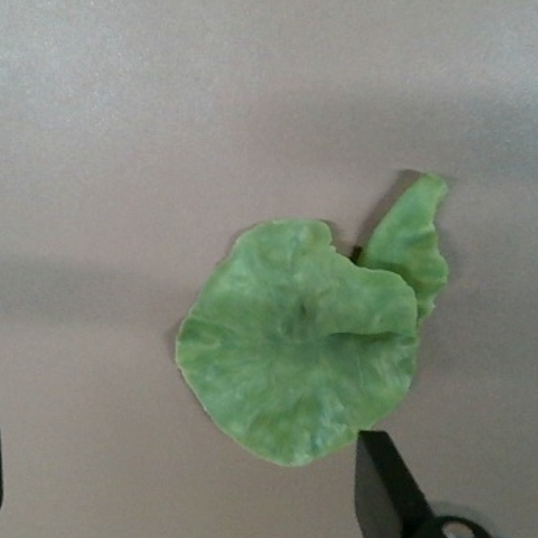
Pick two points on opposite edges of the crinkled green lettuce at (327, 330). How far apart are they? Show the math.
Actual size: about 12.1 cm
Opposite edges: (182, 374), (434, 298)
Size in the image = sqrt((434 - 182)^2 + (374 - 298)^2) = 263 px
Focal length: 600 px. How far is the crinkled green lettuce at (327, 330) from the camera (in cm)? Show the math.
Distance from the camera = focal length * actual size / size in the image = 600 * 12.1 / 263 = 27.6 cm
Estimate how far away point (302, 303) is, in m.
0.271
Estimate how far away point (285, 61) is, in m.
0.257
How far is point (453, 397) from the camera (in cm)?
28.6
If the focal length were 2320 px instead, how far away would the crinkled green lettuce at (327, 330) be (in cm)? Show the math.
Distance from the camera = focal length * actual size / size in the image = 2320 * 12.1 / 263 = 106.7 cm
